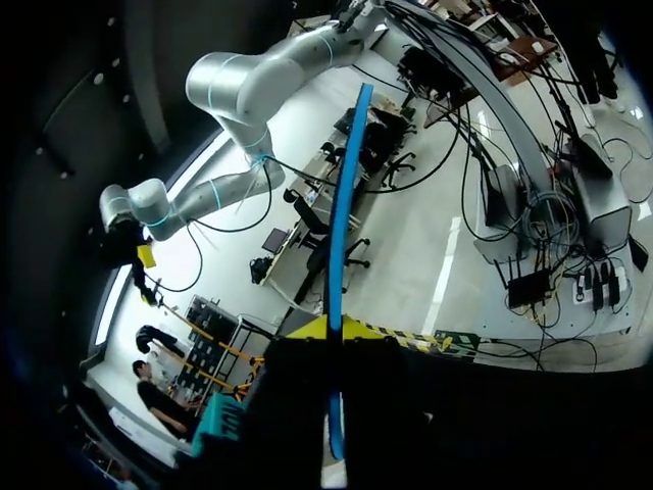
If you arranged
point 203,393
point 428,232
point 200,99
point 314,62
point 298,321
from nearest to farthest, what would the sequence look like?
point 200,99 → point 314,62 → point 298,321 → point 428,232 → point 203,393

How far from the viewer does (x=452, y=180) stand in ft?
5.74

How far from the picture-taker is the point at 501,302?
2.256 feet

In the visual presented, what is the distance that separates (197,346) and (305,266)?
2098 millimetres

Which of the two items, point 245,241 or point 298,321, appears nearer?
point 298,321

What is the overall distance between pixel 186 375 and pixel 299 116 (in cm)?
489.4

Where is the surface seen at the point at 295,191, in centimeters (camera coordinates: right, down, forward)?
(-39.8, -54.3, 232.9)

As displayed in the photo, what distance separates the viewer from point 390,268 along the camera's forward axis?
6.089 feet

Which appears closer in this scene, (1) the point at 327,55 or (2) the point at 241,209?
(1) the point at 327,55

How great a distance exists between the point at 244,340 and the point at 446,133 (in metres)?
4.17

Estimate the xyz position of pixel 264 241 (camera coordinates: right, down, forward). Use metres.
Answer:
(-0.978, 0.017, 3.071)

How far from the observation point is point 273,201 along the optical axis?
11.117ft

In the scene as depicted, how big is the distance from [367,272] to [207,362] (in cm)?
243.0

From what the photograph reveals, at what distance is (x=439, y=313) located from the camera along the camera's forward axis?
43.54 inches

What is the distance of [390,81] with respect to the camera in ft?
13.88

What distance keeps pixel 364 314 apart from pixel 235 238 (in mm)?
2282

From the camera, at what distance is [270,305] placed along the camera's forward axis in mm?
3123

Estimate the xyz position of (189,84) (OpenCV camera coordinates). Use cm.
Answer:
(-24.1, -26.5, 23.0)

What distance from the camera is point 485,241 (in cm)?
69.0

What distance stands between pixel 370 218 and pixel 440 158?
1245mm

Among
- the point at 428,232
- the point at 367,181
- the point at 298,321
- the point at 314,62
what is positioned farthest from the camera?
the point at 367,181

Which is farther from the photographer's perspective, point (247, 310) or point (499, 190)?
point (247, 310)

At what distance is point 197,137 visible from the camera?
2717 millimetres
